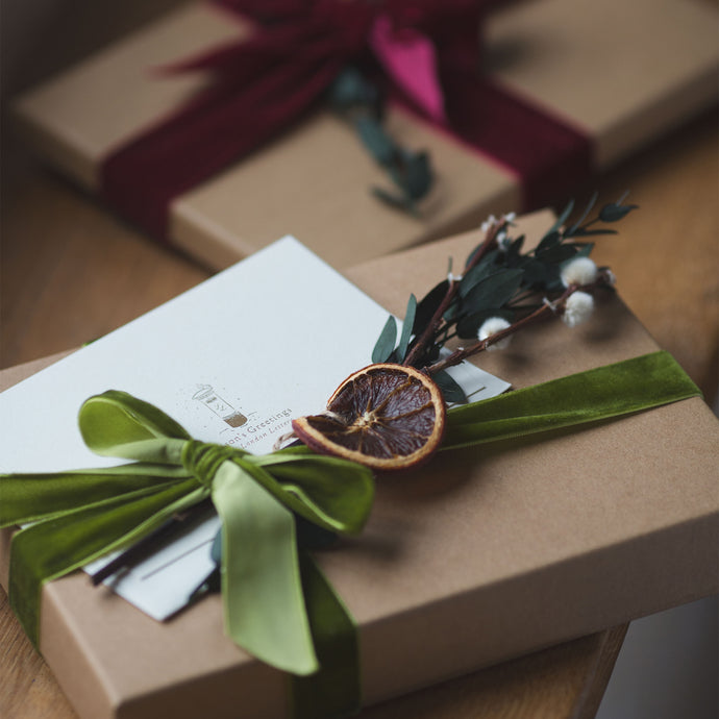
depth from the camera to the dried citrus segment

approx. 0.531 m

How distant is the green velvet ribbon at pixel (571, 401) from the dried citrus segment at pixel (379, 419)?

approx. 0.081 m

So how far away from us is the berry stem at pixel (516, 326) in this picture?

approx. 0.588 m

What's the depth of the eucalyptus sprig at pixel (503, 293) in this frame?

approx. 0.586 m

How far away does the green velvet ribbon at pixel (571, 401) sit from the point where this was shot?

approx. 0.564 m

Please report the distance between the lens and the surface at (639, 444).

approx. 0.552 m

